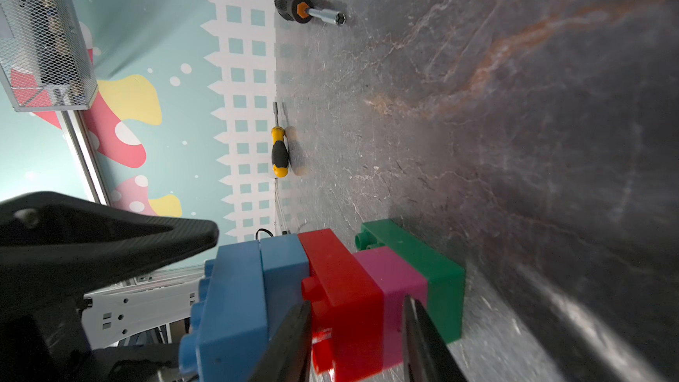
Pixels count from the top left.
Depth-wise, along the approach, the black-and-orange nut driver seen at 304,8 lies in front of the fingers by 262 mm.
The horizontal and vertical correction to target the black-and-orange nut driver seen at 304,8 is 55 mm to the left and 112 mm up.
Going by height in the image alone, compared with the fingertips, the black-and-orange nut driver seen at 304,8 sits higher.
